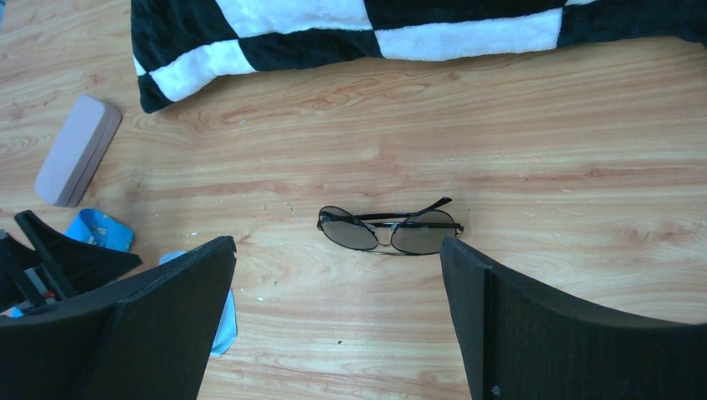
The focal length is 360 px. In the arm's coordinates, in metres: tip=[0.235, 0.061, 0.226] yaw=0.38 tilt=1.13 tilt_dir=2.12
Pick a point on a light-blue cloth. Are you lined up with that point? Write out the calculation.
Light-blue cloth: pixel (227, 331)
Going straight down, the gripper lands at: (417, 267)
Gap right in the image ≈ -0.215 m
Gap up in the image ≈ -0.068 m
Image right, in the arm's axes = (cos(yaw), sin(yaw)) = (cos(0.38), sin(0.38)) = (0.929, 0.371)
Image up, in the arm's axes = (-sin(yaw), cos(yaw)) = (-0.371, 0.929)
Move = gap right × image right + gap up × image up = -0.215 × (0.929, 0.371) + (-0.068) × (-0.371, 0.929) = (-0.175, -0.143) m
Goal = tip + move = (0.235, 0.061) + (-0.175, -0.143) = (0.060, -0.082) m
Distance to move = √((-0.175)² + (-0.143)²) = 0.226 m
Lined up (within 0.02 m)? 0.226 ≥ 0.02, so no
